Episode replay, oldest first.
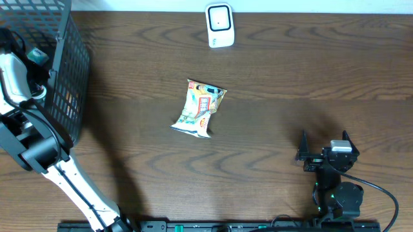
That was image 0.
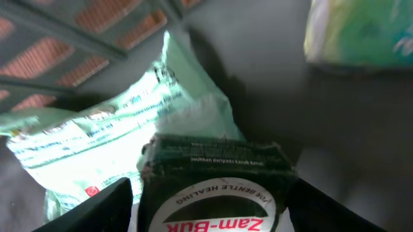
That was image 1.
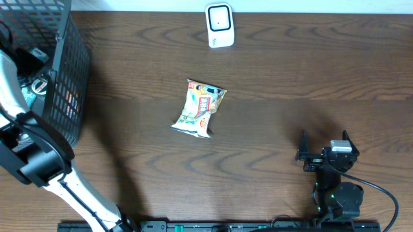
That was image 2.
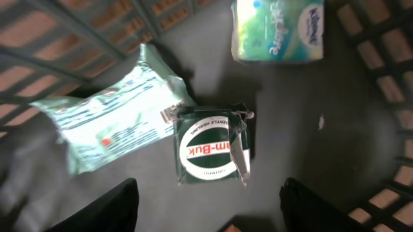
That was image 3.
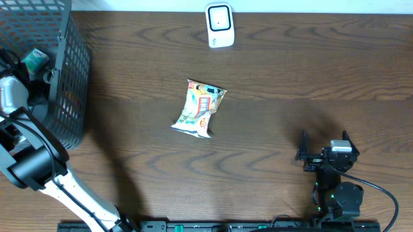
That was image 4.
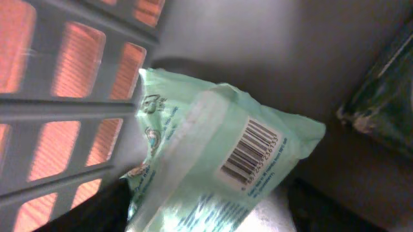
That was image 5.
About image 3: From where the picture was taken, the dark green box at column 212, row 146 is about 6.0 inches away.
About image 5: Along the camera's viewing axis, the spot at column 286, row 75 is 3.7 inches out.
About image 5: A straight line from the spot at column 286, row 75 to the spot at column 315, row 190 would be 2.0 inches long.
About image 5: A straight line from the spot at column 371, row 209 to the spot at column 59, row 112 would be 5.1 inches long.
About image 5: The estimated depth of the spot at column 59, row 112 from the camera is 3.1 inches.
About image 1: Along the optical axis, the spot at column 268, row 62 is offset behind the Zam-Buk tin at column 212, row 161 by 1.5 inches.
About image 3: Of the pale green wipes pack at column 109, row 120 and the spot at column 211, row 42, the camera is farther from the spot at column 211, row 42.
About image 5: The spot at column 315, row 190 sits 3.3 inches from the camera.
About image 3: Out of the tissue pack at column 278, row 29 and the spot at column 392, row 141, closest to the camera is the tissue pack at column 278, row 29.
